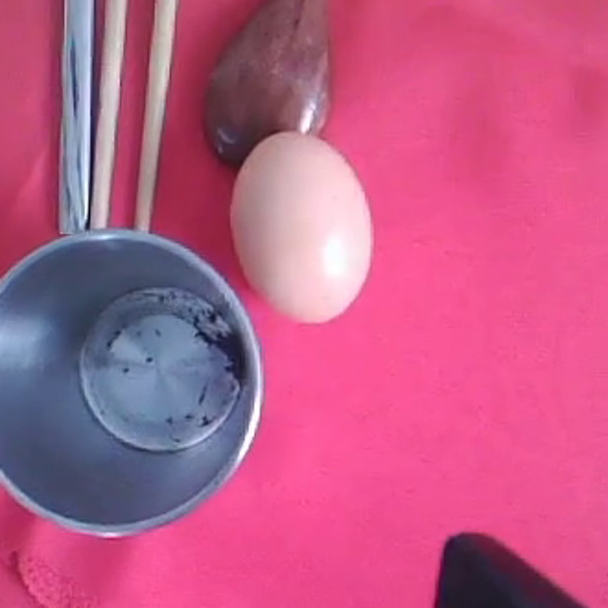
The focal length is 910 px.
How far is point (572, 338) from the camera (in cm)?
29.1
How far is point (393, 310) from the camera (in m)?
0.30
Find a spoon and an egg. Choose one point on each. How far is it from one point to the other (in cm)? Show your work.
Spoon: pixel (271, 76), depth ≈ 28.9 cm
Egg: pixel (299, 201), depth ≈ 26.5 cm
Gap across the image ≈ 4.4 cm
Depth gap = 28.9 − 26.5 = 2.4 cm
Total distance = √(gap across the image² + depth gap²) = √(4.4² + 2.4²) = 5.0 cm
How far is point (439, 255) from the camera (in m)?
0.30
